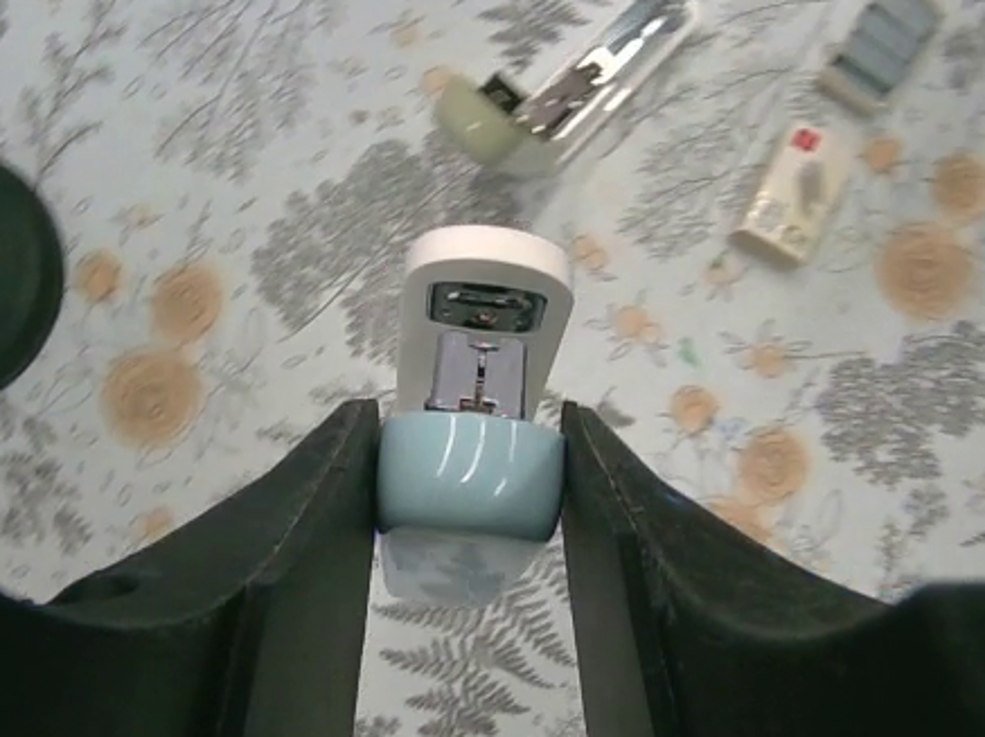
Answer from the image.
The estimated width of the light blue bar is 1.7cm.
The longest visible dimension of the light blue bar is 2.6cm.
